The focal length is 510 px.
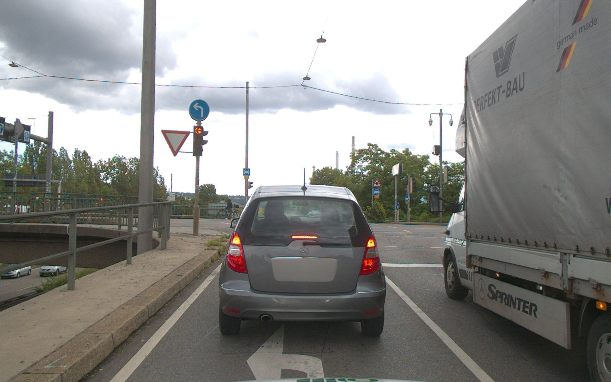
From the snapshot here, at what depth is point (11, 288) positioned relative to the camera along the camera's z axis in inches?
1874

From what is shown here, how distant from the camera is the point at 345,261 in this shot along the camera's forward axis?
200 inches

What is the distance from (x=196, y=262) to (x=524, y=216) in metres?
6.36

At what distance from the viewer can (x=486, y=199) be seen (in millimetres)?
5721

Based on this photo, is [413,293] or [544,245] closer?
[544,245]

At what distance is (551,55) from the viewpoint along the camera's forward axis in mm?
4336

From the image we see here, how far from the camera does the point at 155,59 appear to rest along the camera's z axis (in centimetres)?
1166

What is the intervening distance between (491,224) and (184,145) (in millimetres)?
11287

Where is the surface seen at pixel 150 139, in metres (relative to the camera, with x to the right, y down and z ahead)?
(-3.56, -1.03, 11.46)

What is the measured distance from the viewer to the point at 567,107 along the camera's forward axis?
407cm

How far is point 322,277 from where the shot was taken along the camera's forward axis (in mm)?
5211

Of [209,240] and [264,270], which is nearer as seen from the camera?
[264,270]

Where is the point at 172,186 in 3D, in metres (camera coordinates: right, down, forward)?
(-10.94, -0.09, 40.63)

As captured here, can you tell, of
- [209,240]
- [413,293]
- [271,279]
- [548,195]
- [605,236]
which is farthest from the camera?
[209,240]

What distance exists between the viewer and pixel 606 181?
11.7 ft

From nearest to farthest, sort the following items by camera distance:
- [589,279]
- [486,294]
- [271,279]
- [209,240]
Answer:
[589,279]
[271,279]
[486,294]
[209,240]

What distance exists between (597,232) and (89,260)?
1737 cm

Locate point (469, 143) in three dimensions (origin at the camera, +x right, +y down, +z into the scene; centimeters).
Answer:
(212, -56, 683)

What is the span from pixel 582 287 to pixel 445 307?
10.9ft

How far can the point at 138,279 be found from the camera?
747 centimetres

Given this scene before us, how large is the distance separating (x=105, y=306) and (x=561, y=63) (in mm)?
5190

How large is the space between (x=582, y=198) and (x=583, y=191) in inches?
2.0

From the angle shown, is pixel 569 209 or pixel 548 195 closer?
pixel 569 209
